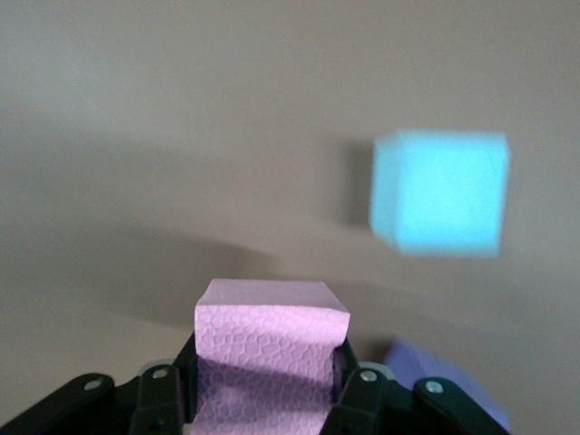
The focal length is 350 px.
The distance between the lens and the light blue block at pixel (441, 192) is 0.195 meters.
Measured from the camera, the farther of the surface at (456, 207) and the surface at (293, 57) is the surface at (293, 57).
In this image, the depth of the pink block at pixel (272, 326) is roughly 0.124 meters.
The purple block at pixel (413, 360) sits 0.257 meters from the camera.
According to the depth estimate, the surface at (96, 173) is 0.242 meters from the camera.
